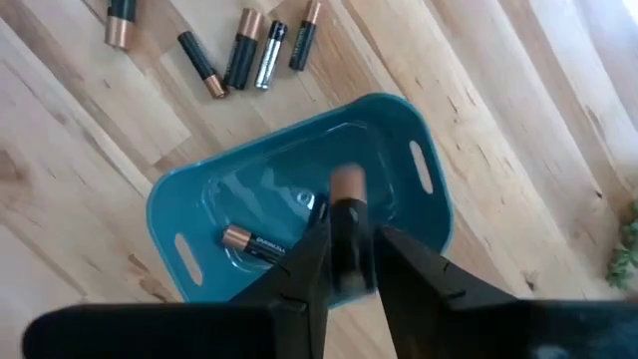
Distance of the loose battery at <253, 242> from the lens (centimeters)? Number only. 22.3
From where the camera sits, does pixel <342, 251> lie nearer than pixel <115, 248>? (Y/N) Y
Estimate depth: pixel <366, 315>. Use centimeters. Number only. 25.6
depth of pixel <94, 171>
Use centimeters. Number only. 21.6
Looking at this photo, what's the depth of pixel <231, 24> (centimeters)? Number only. 20.8
